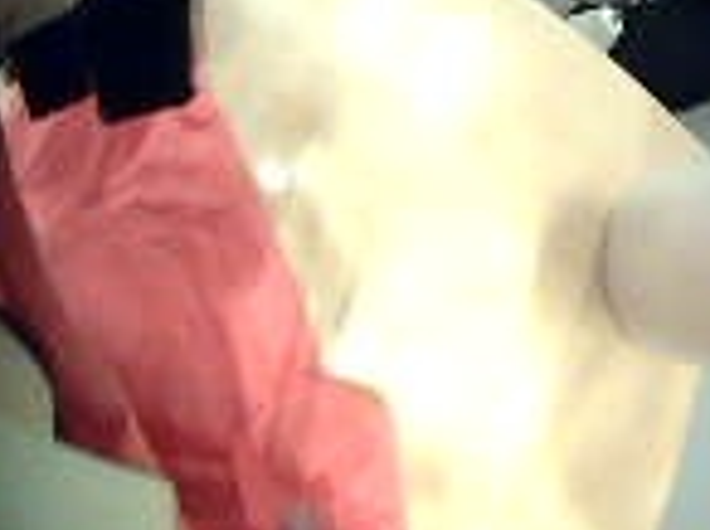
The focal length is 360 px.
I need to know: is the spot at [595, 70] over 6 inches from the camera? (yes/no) Yes.
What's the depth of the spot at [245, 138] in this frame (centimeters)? Looks like 20.8 centimeters.
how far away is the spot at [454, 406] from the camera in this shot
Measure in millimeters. 219 millimeters from the camera.
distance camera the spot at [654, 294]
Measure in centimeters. About 17.7 centimeters.
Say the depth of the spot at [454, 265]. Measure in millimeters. It's 219 millimeters away.
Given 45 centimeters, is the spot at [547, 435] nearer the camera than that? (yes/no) Yes.
